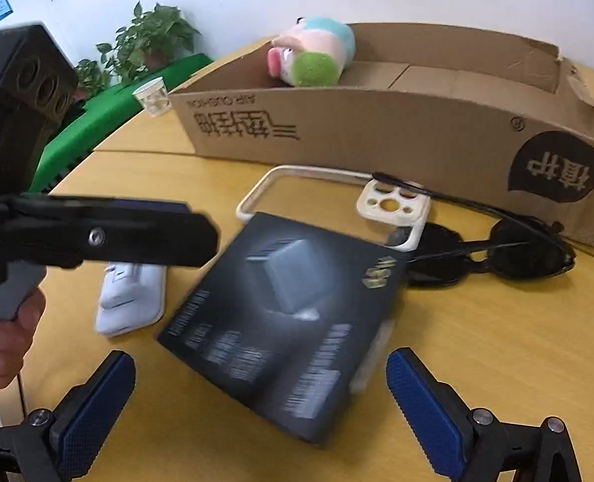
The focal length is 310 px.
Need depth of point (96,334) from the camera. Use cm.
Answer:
The distance between the lens and point (96,334) is 20.5 centimeters.
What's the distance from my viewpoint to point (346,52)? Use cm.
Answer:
The range from the camera to point (346,52) is 38.3 centimeters.
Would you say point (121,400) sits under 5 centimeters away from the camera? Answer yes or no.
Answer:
no
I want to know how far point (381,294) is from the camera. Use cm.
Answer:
From where the picture was taken, point (381,294) is about 13.2 centimeters away.
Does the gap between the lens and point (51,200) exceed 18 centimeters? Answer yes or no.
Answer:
no
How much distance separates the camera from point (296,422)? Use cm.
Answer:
The camera depth at point (296,422) is 10.4 centimeters.
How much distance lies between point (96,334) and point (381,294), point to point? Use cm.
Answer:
Point (96,334) and point (381,294) are 22.2 centimeters apart.
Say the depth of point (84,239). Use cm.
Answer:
Seen from the camera, point (84,239) lies at a depth of 7.3 centimeters.
